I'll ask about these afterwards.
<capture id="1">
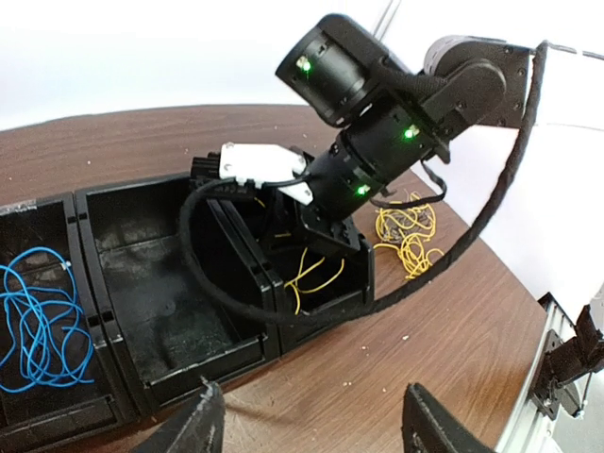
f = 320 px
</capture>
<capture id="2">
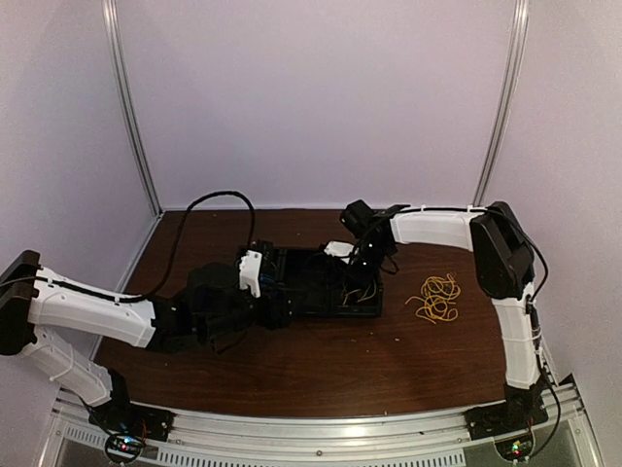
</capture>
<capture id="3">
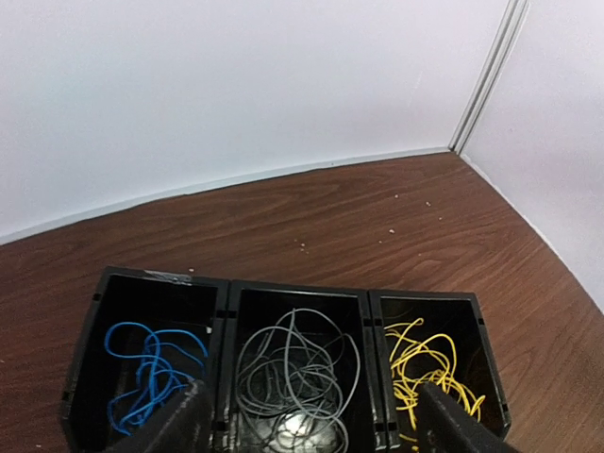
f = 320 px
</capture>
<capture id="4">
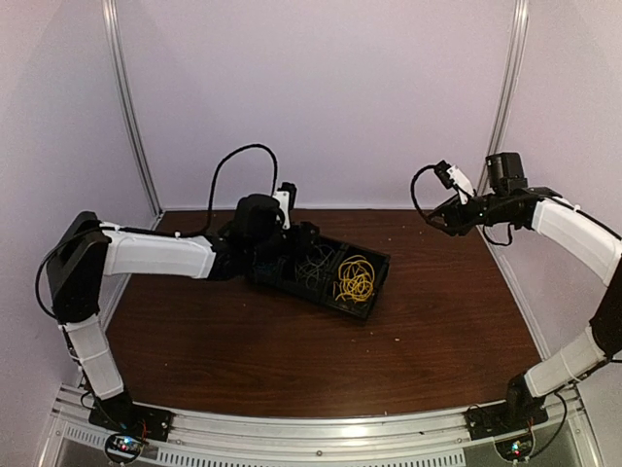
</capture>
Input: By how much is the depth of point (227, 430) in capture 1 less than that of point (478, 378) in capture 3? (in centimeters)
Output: 4.0 centimeters
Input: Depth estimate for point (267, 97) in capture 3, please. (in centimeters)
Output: 42.4 centimeters
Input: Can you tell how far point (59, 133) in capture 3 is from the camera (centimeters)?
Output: 30.3 centimeters
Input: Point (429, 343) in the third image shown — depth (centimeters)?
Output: 30.7 centimeters
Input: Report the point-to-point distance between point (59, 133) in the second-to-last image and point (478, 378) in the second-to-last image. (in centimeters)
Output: 54.8 centimeters
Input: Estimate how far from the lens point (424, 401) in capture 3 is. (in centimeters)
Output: 8.2 centimeters
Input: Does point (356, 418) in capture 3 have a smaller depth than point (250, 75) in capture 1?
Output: yes
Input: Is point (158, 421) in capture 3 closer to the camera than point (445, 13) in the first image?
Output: yes
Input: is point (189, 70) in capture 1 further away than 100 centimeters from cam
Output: no
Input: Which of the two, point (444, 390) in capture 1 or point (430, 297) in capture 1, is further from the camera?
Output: point (430, 297) in capture 1
